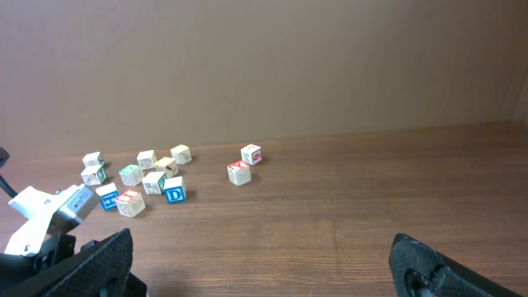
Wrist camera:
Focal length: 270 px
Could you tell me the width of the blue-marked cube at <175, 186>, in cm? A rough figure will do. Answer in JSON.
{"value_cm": 3}

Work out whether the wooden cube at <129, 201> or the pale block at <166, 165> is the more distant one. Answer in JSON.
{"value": "pale block"}

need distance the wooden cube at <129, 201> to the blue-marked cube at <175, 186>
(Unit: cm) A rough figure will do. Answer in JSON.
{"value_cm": 7}

